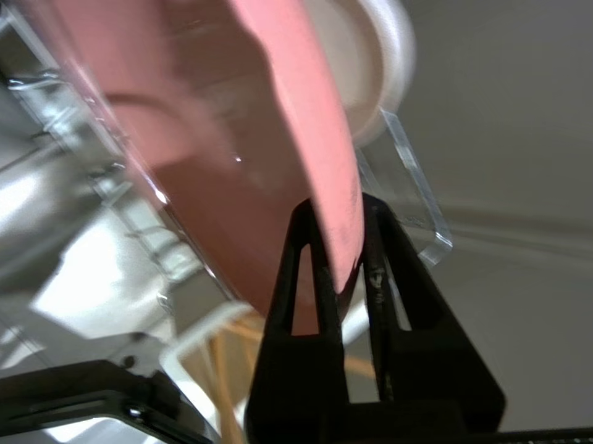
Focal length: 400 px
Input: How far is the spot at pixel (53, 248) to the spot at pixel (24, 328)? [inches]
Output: 6 inches
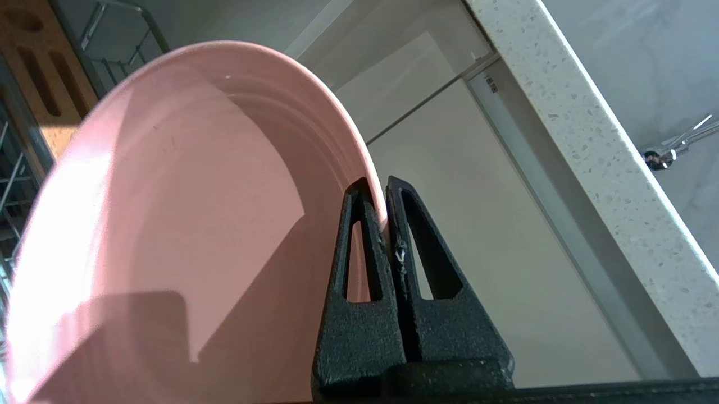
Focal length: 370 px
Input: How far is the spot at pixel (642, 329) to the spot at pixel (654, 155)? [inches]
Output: 26 inches
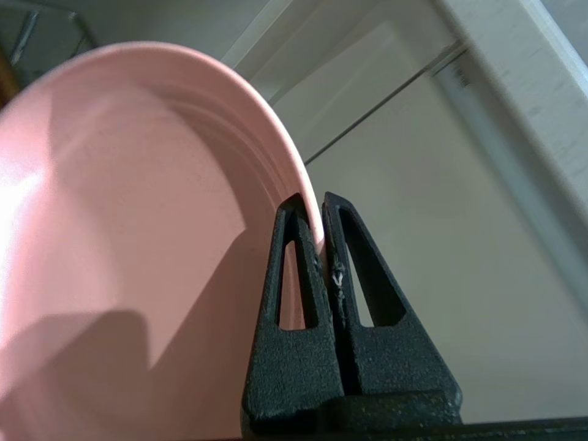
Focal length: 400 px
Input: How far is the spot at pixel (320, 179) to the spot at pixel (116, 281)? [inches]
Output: 8 inches
